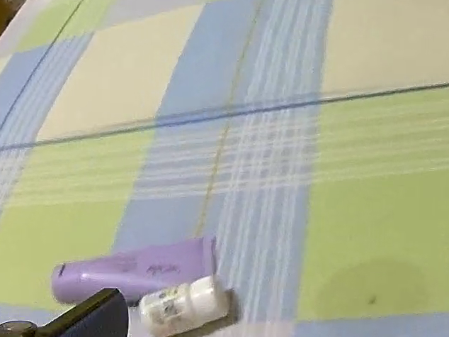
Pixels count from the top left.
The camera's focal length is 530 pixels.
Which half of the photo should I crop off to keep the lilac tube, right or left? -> right
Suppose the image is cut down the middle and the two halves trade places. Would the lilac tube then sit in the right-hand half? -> yes
